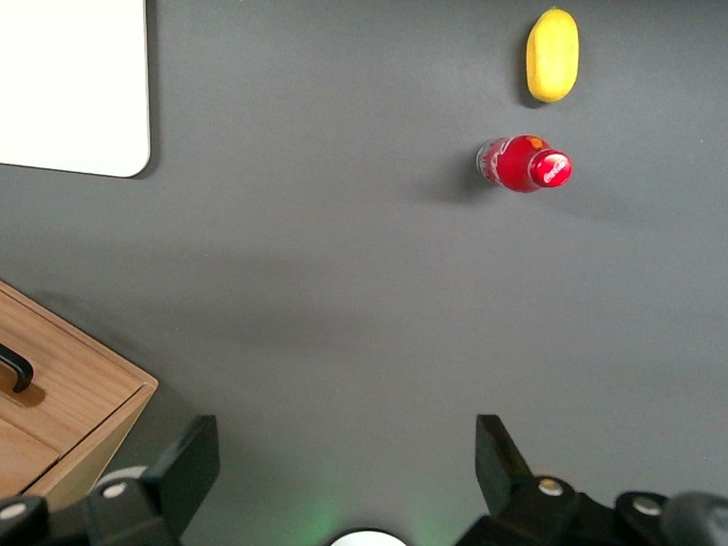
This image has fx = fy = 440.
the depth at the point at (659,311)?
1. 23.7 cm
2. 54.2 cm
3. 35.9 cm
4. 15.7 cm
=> 2.
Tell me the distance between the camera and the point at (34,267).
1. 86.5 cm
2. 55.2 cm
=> 2.
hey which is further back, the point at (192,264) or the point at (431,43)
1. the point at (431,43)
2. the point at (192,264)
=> 2.
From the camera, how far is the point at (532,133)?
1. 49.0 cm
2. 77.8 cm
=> 1.
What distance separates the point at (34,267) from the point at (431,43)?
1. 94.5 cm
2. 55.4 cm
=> 2.
